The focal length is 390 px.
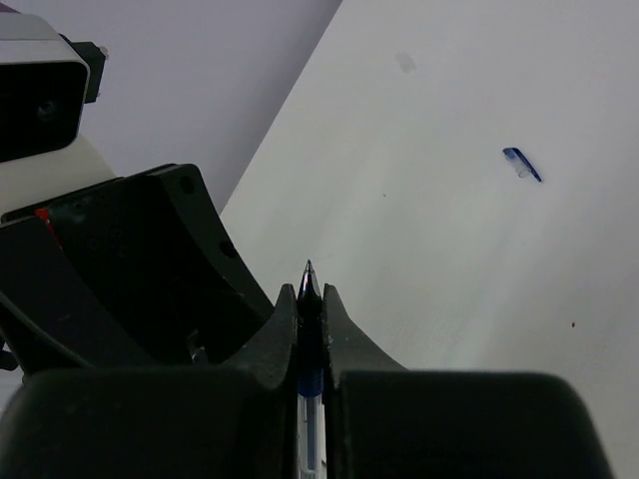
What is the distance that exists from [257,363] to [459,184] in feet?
1.17

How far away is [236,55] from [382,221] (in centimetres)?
44.1

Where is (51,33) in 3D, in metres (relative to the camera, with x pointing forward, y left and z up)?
(0.127, 0.087, 0.068)

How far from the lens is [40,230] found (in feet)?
0.39

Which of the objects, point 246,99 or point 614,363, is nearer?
point 614,363

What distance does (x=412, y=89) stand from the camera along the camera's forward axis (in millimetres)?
492

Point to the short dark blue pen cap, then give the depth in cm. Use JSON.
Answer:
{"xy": [522, 165], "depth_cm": 35.5}

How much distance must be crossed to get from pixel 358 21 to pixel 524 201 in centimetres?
46.3

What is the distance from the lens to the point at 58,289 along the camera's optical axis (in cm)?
11.9

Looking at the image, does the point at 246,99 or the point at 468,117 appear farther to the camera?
the point at 246,99

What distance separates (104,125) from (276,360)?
622 millimetres

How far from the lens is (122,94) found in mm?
584

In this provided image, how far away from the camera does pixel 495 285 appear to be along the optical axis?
32.6cm

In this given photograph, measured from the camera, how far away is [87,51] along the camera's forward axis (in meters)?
0.14

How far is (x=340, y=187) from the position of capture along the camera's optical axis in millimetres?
503

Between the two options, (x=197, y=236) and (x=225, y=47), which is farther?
(x=225, y=47)

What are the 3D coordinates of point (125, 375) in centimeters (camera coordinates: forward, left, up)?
(3.4, 1.7, -1.2)

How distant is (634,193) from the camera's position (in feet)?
0.95
